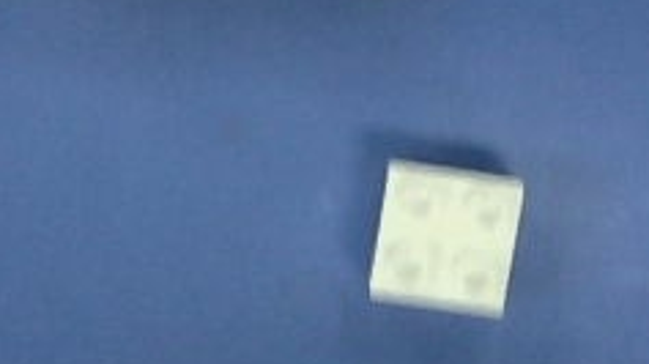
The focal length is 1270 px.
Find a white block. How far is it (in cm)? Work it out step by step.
Pixel: (447, 228)
Endpoints: (436, 307), (457, 169)
Span in pixels = sqrt((457 - 436)^2 + (307 - 169)^2) = 140 px
Actual span ≈ 3.3 cm
Distance = focal length * actual span / span in pixels = 1270 * 3.3 / 140 = 29.9 cm
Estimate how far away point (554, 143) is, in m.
0.318
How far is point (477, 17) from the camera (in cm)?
31.4
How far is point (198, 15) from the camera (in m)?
0.313
